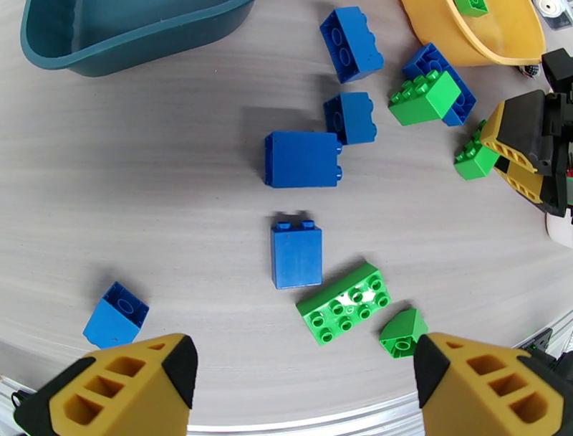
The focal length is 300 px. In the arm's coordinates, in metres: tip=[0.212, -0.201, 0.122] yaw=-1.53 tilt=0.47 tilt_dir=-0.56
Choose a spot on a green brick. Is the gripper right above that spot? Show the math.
Green brick: pixel (349, 302)
Going straight down, the gripper lands at: (249, 269)
Gap right in the image ≈ 0.066 m
Gap up in the image ≈ -0.024 m
Image right, in the arm's axes = (cos(yaw), sin(yaw)) = (cos(-1.53), sin(-1.53)) = (0.041, -0.999)
Image up, in the arm's axes = (-sin(yaw), cos(yaw)) = (0.999, 0.041)
Move = gap right × image right + gap up × image up = 0.066 × (0.041, -0.999) + (-0.024) × (0.999, 0.041) = (-0.021, -0.067) m
New position = tip + move = (0.212, -0.201) + (-0.021, -0.067) = (0.191, -0.268) m
Distance to move = √((-0.021)² + (-0.067)²) = 0.070 m
Lined up (within 0.02 m)? 0.070 ≥ 0.02, so no
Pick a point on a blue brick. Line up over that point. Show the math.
Blue brick: pixel (351, 43)
Going straight down, the gripper lands at: (249, 269)
Gap right in the image ≈ 0.057 m
Gap up in the image ≈ 0.150 m
Image right, in the arm's axes = (cos(yaw), sin(yaw)) = (cos(-1.53), sin(-1.53)) = (0.041, -0.999)
Image up, in the arm's axes = (-sin(yaw), cos(yaw)) = (0.999, 0.041)
Move = gap right × image right + gap up × image up = 0.057 × (0.041, -0.999) + 0.150 × (0.999, 0.041) = (0.152, -0.051) m
New position = tip + move = (0.212, -0.201) + (0.152, -0.051) = (0.364, -0.252) m
Distance to move = √(0.152² + (-0.051)²) = 0.160 m
Lined up to begin with (within 0.02 m)? 0.160 ≥ 0.02, so no
